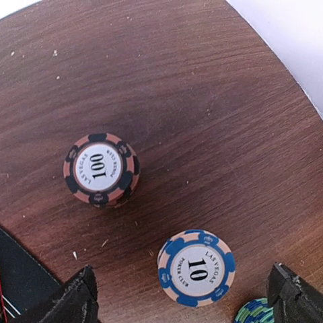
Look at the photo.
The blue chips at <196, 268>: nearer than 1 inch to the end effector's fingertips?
Yes
